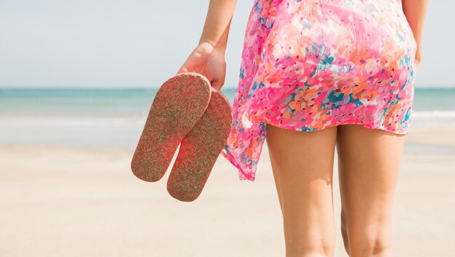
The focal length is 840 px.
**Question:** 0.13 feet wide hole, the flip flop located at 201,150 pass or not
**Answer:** No

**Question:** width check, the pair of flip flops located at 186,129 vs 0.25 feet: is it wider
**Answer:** Yes

